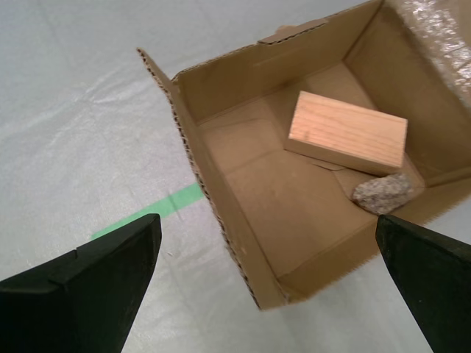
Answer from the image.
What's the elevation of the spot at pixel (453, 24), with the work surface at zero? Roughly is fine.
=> about 129 mm
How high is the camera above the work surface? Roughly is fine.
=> about 322 mm
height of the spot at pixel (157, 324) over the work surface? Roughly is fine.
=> about 0 mm
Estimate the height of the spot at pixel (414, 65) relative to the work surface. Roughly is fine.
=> about 89 mm
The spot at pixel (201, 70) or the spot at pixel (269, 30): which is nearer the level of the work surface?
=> the spot at pixel (269, 30)
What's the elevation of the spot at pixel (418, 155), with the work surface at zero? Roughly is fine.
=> about 21 mm
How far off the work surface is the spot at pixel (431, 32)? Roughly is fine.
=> about 117 mm
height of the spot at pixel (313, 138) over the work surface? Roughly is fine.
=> about 43 mm
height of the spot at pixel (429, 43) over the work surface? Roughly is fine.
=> about 112 mm
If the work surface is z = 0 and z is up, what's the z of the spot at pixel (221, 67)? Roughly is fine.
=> about 95 mm
